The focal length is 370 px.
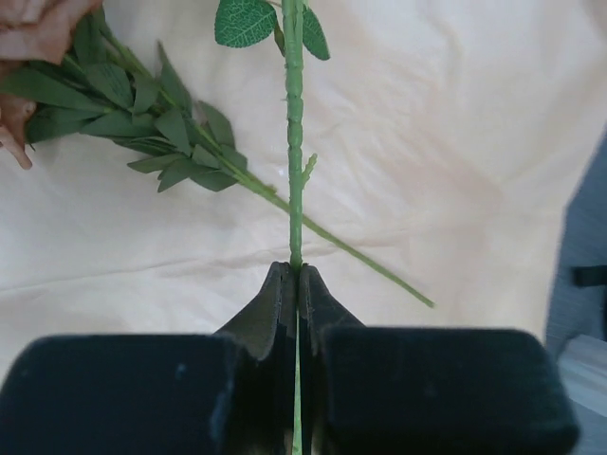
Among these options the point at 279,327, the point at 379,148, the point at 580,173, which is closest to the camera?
the point at 279,327

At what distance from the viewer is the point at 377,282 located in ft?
0.943

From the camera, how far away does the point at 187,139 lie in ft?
0.595

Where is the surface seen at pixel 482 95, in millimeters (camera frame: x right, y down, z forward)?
(138, -104, 286)

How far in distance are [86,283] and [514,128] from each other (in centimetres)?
33.0

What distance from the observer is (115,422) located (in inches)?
1.15

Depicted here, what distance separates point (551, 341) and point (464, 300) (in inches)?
6.94

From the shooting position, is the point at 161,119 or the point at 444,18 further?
the point at 444,18

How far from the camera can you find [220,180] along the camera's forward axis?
21.0 centimetres

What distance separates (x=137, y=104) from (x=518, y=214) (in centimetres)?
33.9

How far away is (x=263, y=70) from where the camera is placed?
0.223 metres

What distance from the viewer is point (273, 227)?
0.241m

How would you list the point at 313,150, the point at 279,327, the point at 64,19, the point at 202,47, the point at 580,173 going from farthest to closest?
1. the point at 580,173
2. the point at 313,150
3. the point at 202,47
4. the point at 64,19
5. the point at 279,327

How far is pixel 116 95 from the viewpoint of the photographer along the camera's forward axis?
170mm

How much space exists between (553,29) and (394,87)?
126mm

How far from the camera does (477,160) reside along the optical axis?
314 millimetres

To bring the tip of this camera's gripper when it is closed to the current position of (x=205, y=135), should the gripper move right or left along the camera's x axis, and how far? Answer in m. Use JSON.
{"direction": "left", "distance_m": 0.050}

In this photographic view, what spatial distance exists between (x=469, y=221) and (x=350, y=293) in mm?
135

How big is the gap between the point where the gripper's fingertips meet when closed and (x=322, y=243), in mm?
112

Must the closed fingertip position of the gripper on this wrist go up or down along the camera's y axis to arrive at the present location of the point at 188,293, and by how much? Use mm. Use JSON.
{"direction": "down", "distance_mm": 20}

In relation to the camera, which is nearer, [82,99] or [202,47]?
[82,99]

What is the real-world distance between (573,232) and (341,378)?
0.484m

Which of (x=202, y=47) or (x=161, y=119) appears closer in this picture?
(x=161, y=119)

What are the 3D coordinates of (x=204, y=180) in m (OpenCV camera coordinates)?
(-0.055, -0.027, 0.206)

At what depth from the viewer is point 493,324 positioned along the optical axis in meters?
0.364

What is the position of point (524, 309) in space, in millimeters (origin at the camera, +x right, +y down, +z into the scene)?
(228, 83, 382)

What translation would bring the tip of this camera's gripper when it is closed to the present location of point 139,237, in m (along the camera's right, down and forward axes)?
(-0.087, -0.014, 0.054)
